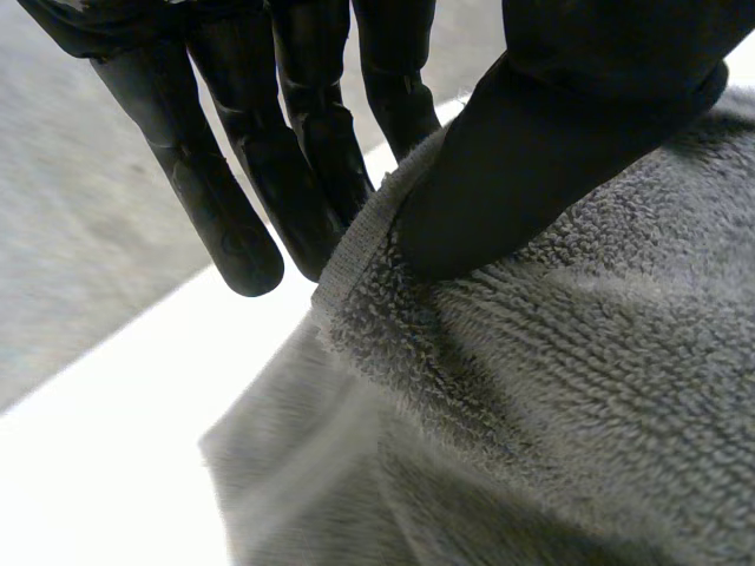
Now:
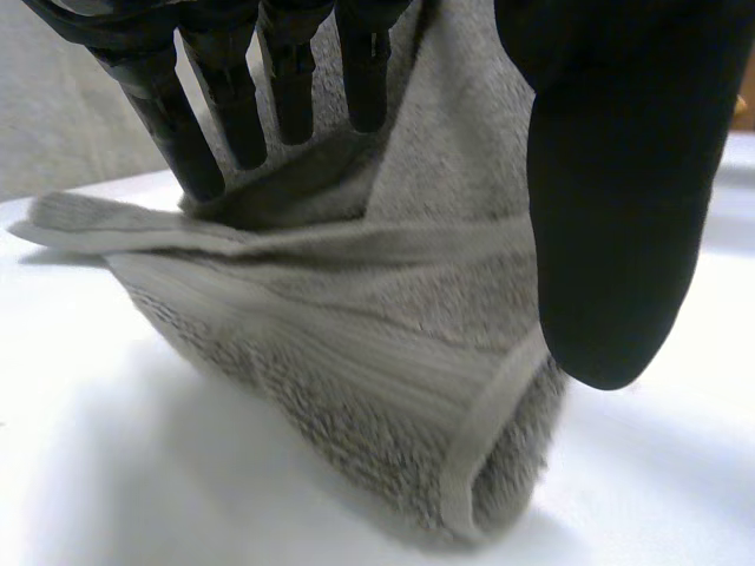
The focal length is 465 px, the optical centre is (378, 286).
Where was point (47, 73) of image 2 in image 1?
[46, 225]
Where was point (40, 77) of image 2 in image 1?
[41, 232]
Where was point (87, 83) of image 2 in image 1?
[90, 216]
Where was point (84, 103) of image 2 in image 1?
[94, 239]
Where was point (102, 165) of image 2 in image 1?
[136, 296]
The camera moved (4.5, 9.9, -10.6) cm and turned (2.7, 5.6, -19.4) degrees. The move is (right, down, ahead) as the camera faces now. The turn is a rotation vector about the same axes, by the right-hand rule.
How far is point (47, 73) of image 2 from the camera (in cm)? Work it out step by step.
Match in image 1: (46, 225)
Lens distortion: small
Without the rotation = (46, 225) rotated by (-2.7, -5.6, 19.4) degrees = (17, 122)
Shift in y = 122 - 73 = 49 px
Pixels from centre = 122 - 286 = -164 px
Depth = (focal length * move down - pixels from centre * move ahead) / shift = (465 * 9.9 - (-164) * (-10.6)) / 49 = (4603.5 - 1738.4) / 49 = 2865.1 / 49 = 58.5 cm
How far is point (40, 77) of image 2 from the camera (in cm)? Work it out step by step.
Match in image 1: (41, 232)
Lens distortion: small
Without the rotation = (41, 232) rotated by (-2.7, -5.6, 19.4) degrees = (8, 127)
Shift in y = 127 - 77 = 50 px
Pixels from centre = 127 - 286 = -159 px
Depth = (focal length * move down - pixels from centre * move ahead) / shift = (465 * 9.9 - (-159) * (-10.6)) / 50 = (4603.5 - 1685.4) / 50 = 2918.1 / 50 = 58.4 cm
